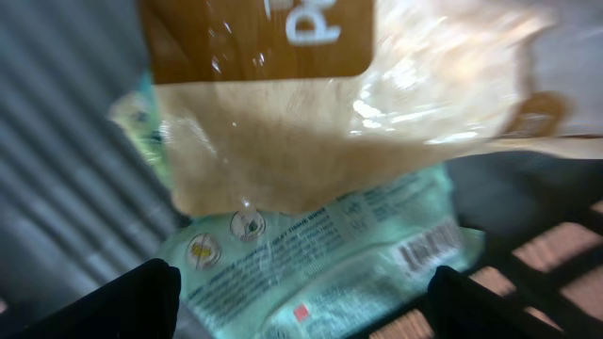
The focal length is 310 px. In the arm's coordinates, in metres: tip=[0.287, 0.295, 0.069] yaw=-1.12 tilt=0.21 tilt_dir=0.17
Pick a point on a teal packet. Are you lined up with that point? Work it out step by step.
Teal packet: pixel (300, 276)
Spot straight below the gripper: (297, 248)
Error right in the picture: about 0.002 m
Error up in the picture: about -0.013 m
Picture right, in the arm's axes = (cos(yaw), sin(yaw)) = (cos(-1.12), sin(-1.12)) = (0.436, -0.900)
Picture up, in the arm's axes = (-sin(yaw), cos(yaw)) = (0.900, 0.436)
Move = error right * picture right + error up * picture up = 0.002 * (0.436, -0.900) + (-0.013) * (0.900, 0.436) = (-0.011, -0.007) m
Target = tip + move = (0.287, 0.295) + (-0.011, -0.007) = (0.276, 0.288) m
Length of the move = sqrt((-0.011)^2 + (-0.007)^2) = 0.013 m
Lined up (within 0.02 m)? 0.013 < 0.02, so yes
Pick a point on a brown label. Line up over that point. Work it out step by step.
Brown label: pixel (543, 111)
Spot straight below the gripper: (297, 248)
Error right in the picture: about 0.070 m
Error up in the picture: about 0.051 m
Picture right, in the arm's axes = (cos(yaw), sin(yaw)) = (cos(-1.12), sin(-1.12)) = (0.436, -0.900)
Picture up, in the arm's axes = (-sin(yaw), cos(yaw)) = (0.900, 0.436)
Move = error right * picture right + error up * picture up = 0.070 * (0.436, -0.900) + 0.051 * (0.900, 0.436) = (0.076, -0.041) m
Target = tip + move = (0.287, 0.295) + (0.076, -0.041) = (0.363, 0.254) m
Length of the move = sqrt(0.076^2 + (-0.041)^2) = 0.086 m
Lined up already (within 0.02 m)? 0.086 >= 0.02, so no
